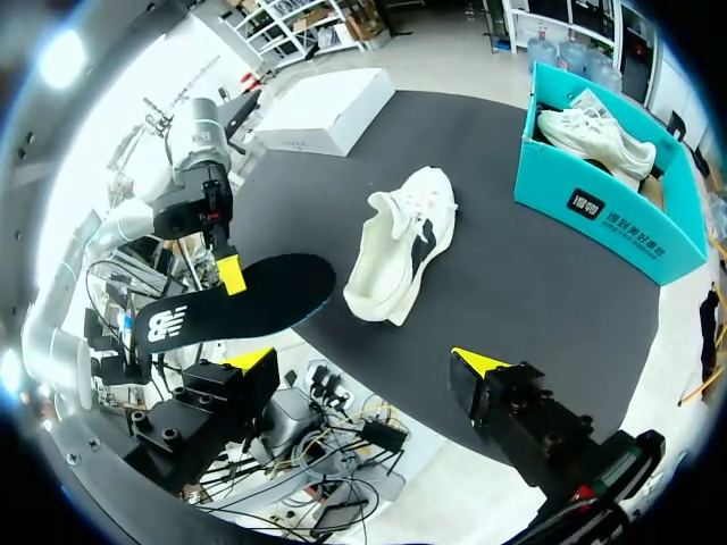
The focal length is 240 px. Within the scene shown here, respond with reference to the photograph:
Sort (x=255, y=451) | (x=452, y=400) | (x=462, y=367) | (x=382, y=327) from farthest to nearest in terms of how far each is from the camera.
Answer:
(x=255, y=451), (x=382, y=327), (x=452, y=400), (x=462, y=367)

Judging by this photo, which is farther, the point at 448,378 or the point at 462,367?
the point at 448,378

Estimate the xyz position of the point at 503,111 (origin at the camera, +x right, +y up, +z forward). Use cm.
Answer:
(33.7, 38.0, 42.0)

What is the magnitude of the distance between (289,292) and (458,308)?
0.256m

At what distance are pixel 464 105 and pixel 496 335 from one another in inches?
21.36

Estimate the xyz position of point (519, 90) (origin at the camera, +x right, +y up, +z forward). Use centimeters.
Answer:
(126.1, 145.2, 124.2)

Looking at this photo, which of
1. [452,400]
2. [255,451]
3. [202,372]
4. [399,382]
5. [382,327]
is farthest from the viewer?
[255,451]

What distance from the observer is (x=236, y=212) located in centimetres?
70.2

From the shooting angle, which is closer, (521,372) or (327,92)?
(521,372)

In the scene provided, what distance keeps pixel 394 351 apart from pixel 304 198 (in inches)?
16.49

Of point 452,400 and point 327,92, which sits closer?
point 452,400

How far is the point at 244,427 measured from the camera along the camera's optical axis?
0.067 metres

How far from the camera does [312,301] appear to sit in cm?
26.9

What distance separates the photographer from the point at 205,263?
6.022 ft

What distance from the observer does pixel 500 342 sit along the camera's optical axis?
1.037 ft

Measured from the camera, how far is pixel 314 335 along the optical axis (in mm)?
450

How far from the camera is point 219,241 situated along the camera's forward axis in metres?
0.234

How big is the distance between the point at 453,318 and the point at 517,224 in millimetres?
199

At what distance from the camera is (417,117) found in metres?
0.513

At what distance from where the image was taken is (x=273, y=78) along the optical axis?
11.193ft

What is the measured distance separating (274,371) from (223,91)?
134.62 inches

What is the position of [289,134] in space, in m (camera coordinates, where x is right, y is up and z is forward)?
(-0.212, 0.372, 0.573)
